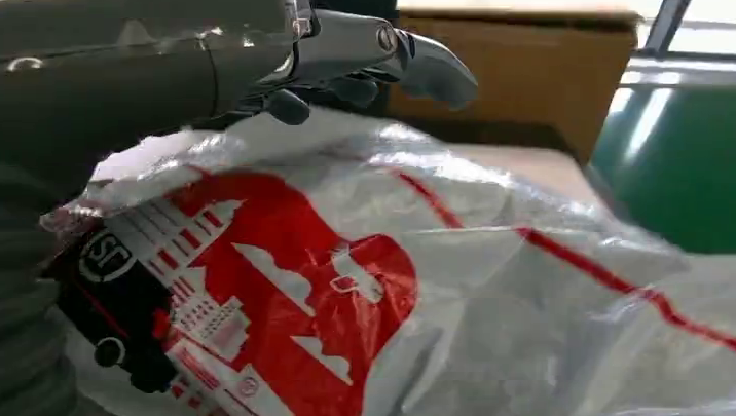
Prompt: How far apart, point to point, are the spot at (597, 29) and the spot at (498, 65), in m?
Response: Best guess: 0.085 m.

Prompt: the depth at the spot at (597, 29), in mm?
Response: It's 356 mm away.

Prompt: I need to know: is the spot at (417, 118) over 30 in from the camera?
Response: Nope.

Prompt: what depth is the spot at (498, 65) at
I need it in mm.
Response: It's 365 mm away.

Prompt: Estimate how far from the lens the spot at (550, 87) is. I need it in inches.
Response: 14.7 in.

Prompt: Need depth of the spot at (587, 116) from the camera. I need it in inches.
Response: 15.3 in or so.

